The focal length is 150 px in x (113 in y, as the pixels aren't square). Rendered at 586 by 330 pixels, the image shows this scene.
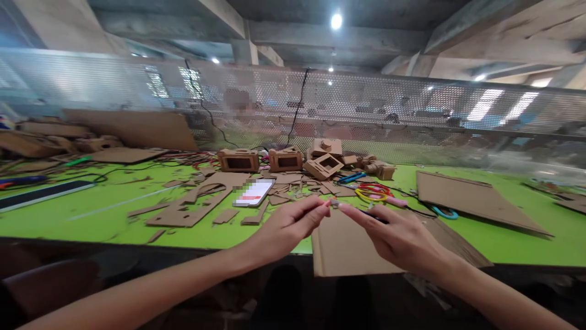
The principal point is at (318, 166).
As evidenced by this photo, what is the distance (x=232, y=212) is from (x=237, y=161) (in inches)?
25.90

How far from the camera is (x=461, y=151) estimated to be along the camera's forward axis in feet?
4.03

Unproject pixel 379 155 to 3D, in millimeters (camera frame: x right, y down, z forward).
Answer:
(416, -101, 1002)

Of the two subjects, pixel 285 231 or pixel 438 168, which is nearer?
pixel 285 231

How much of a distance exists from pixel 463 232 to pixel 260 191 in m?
0.60

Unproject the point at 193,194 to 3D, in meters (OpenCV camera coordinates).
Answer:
(-0.387, 0.112, 0.454)

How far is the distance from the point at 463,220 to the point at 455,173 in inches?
20.27

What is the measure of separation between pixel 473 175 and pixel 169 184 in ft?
4.54

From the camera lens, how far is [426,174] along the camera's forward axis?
75.6 cm

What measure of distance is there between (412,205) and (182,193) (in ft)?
2.42

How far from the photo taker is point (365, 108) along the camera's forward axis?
22.984 feet

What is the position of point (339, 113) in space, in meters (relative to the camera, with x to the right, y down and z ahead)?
(1.050, -3.563, 7.420)

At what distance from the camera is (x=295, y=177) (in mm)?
582

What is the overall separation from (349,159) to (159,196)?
0.70 meters

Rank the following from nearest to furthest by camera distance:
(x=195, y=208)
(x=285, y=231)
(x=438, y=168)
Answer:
(x=285, y=231) < (x=195, y=208) < (x=438, y=168)

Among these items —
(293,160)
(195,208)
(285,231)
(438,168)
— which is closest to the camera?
(285,231)

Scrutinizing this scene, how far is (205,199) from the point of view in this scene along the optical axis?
443 mm

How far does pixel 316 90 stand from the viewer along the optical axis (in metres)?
6.83

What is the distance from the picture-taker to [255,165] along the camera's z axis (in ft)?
1.98

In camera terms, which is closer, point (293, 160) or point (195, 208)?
point (195, 208)

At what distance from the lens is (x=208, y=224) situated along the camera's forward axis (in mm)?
349

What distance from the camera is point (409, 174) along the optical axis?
2.427 feet
